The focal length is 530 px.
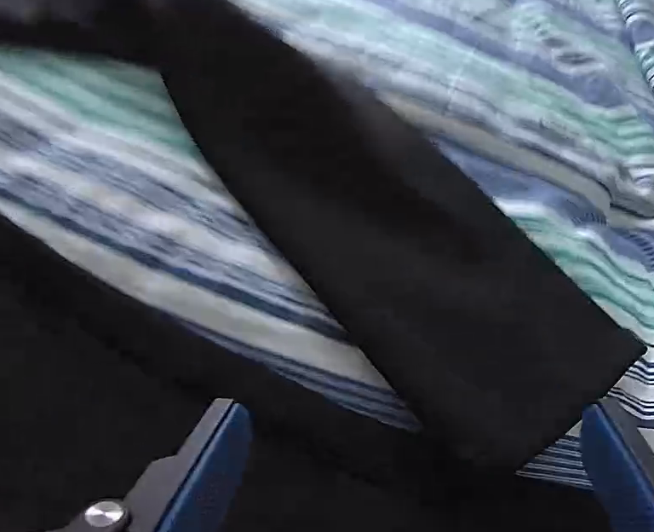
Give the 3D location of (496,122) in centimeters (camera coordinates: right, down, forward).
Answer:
(12.3, -10.6, 36.0)

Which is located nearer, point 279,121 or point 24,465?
point 24,465

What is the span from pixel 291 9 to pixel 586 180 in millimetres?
274

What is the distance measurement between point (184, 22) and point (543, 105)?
29.3 cm

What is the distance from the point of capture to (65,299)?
0.204 meters

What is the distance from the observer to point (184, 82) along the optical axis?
304mm

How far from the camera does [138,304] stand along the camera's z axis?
0.692ft

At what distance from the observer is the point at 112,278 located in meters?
0.216

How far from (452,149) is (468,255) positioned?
0.330 feet

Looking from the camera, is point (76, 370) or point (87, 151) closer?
point (76, 370)

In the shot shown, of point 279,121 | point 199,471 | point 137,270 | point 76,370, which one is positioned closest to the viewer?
point 199,471

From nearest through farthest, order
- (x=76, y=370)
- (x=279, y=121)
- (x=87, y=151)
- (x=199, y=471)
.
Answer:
(x=199, y=471)
(x=76, y=370)
(x=87, y=151)
(x=279, y=121)

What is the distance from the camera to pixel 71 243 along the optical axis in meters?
0.221

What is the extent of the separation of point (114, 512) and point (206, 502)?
0.022m

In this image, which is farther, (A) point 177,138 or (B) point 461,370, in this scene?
(A) point 177,138

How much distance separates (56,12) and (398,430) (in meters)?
0.359

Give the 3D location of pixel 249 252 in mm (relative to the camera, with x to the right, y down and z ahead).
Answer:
(-36, -6, 238)

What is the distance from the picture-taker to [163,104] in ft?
0.966

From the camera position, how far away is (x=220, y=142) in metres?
0.279

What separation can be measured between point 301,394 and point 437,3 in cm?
44.1

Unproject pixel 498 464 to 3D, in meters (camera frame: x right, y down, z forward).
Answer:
(0.065, 0.078, 0.185)

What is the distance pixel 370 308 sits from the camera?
0.230 m

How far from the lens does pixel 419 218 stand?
274 millimetres
